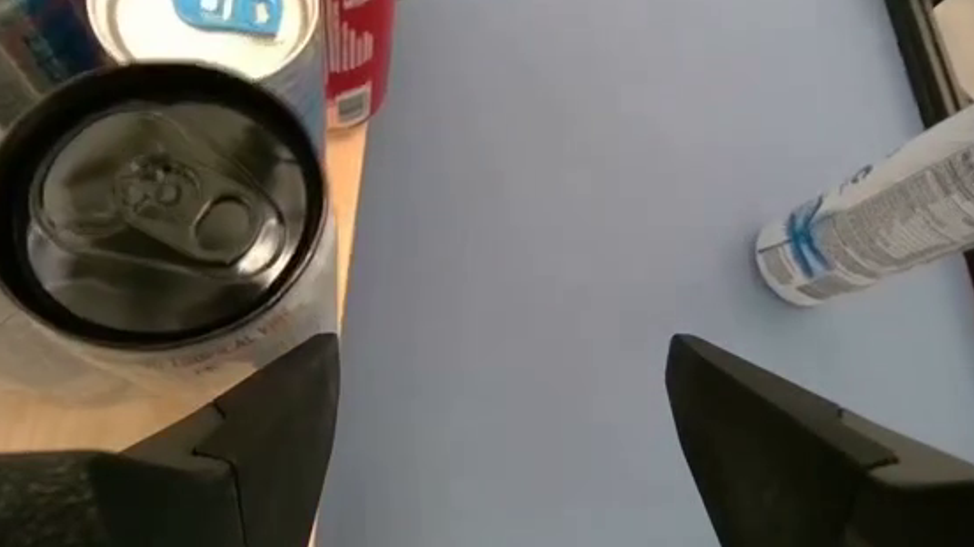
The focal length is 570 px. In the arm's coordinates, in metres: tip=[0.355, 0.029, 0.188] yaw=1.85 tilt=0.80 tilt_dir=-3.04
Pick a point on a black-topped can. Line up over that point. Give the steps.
Black-topped can: pixel (152, 209)
Going straight down, the gripper lands at: (410, 461)
Gap right in the image ≈ -0.066 m
Gap up in the image ≈ 0.020 m
Image right, in the arm's axes = (cos(yaw), sin(yaw)) = (cos(1.85), sin(1.85)) = (-0.276, 0.961)
Image up, in the arm's axes = (-sin(yaw), cos(yaw)) = (-0.961, -0.276)
Move = gap right * image right + gap up * image up = -0.066 * (-0.276, 0.961) + 0.020 * (-0.961, -0.276) = (-0.001, -0.069) m
Target = tip + move = (0.355, 0.029) + (-0.001, -0.069) = (0.354, -0.040) m
Distance to move = sqrt((-0.001)^2 + (-0.069)^2) = 0.069 m
Already lined up (within 0.02 m)? 0.069 >= 0.02, so no
